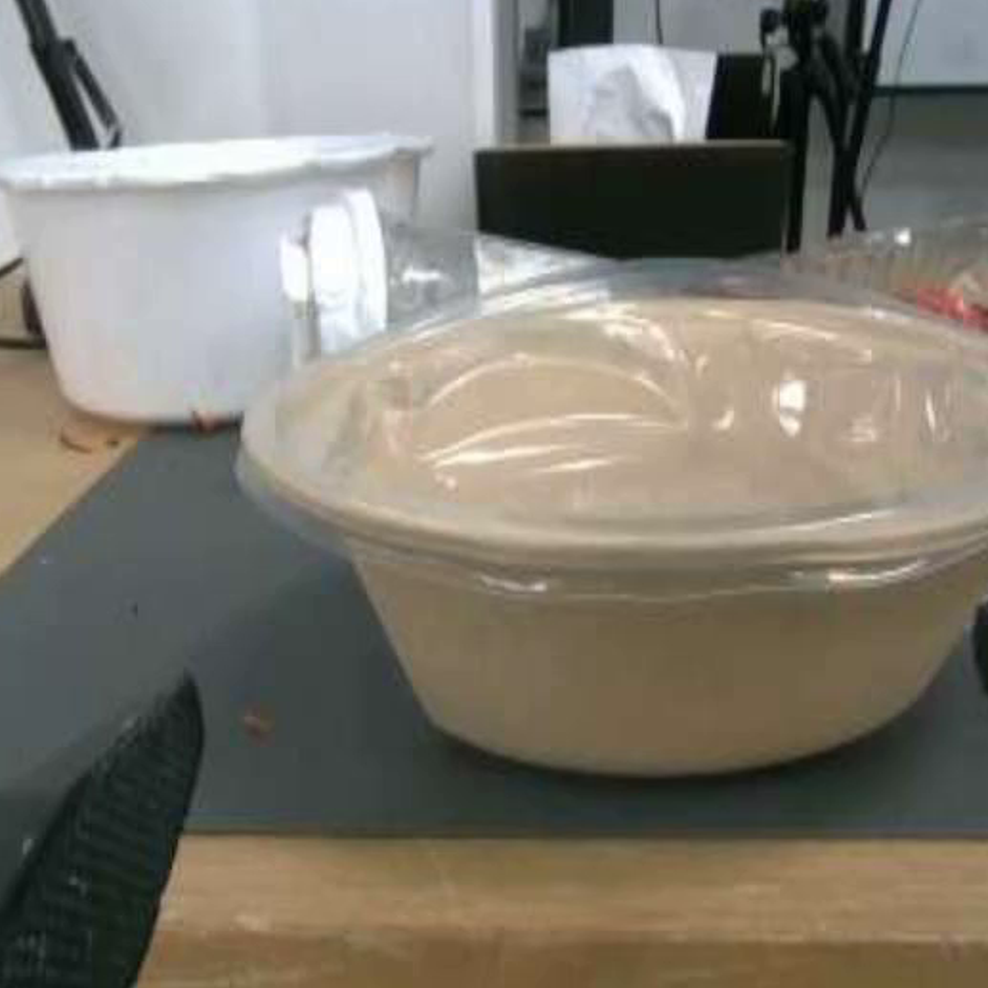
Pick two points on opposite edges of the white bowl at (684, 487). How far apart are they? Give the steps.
Physical span ≈ 12.4 cm
Edges: (684, 297), (684, 773)
Span in pixels = 773 − 297 = 476 px
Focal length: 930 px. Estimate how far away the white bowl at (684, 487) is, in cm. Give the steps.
Distance = focal length × physical span / span in pixels = 930 × 12.4 / 476 = 24.2 cm
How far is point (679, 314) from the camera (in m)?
0.287
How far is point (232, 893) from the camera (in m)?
0.204
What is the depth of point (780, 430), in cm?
26.6
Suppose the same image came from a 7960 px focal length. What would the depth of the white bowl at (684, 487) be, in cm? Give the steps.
Distance = focal length × physical span / span in pixels = 7960 × 12.4 / 476 = 207.4 cm
